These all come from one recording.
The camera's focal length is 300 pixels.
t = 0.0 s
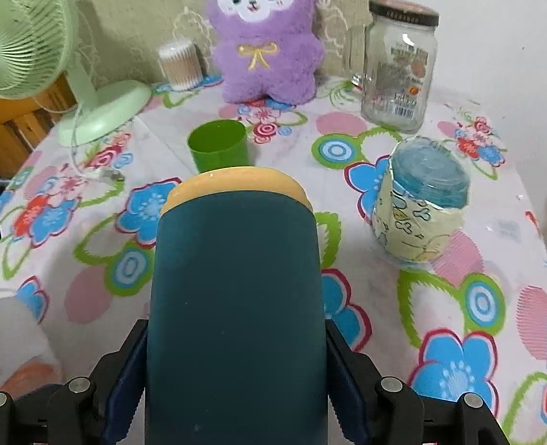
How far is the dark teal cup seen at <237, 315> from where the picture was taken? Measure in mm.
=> 82 mm
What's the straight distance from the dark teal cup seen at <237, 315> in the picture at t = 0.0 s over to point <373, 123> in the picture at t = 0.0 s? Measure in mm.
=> 307 mm
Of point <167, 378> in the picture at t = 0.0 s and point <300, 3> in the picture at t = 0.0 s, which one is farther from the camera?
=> point <300, 3> in the picture at t = 0.0 s
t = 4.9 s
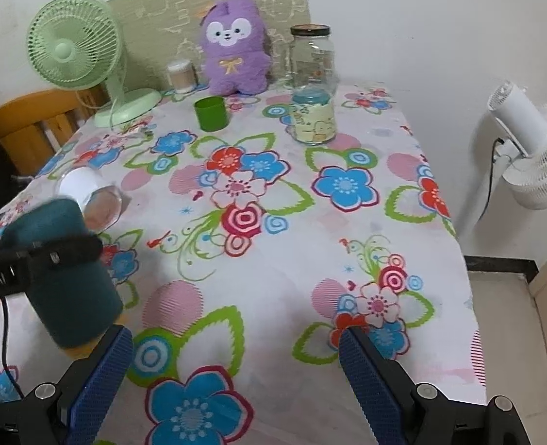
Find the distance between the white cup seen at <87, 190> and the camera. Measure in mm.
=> 297 mm
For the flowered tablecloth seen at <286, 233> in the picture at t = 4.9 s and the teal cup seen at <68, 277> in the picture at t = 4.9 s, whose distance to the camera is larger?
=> the flowered tablecloth
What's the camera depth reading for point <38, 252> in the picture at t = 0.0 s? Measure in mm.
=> 245 mm
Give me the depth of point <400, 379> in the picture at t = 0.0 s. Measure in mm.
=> 158 mm
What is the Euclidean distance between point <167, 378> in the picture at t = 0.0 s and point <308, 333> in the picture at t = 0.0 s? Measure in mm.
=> 45 mm
